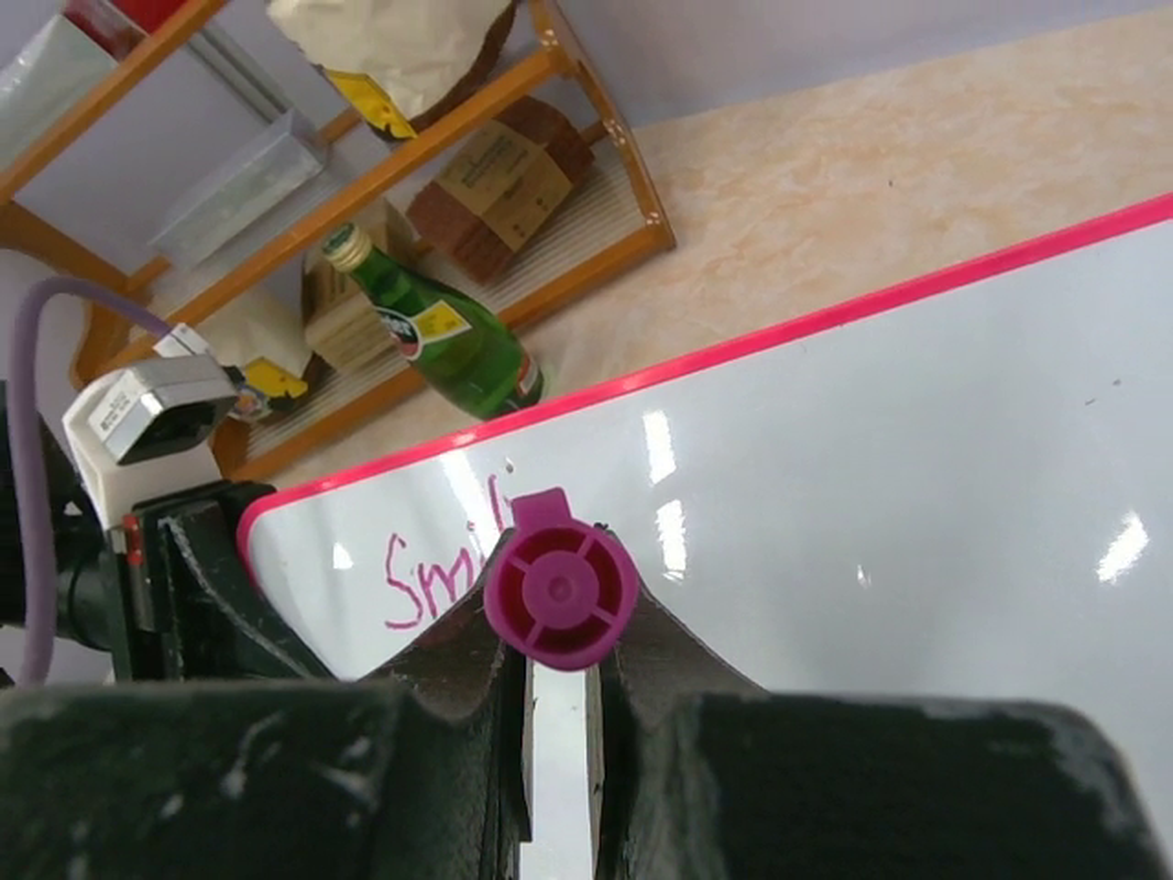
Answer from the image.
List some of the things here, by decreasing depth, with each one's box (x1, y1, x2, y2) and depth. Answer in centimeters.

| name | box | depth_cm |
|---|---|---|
| brown cardboard box | [302, 202, 414, 374] | 62.8 |
| wooden shelf rack | [0, 0, 674, 478] | 58.3 |
| brown cardboard box | [407, 97, 594, 284] | 58.1 |
| clear plastic container | [150, 110, 330, 270] | 56.1 |
| green glass bottle | [323, 224, 544, 420] | 47.8 |
| beige bag | [268, 0, 517, 139] | 46.2 |

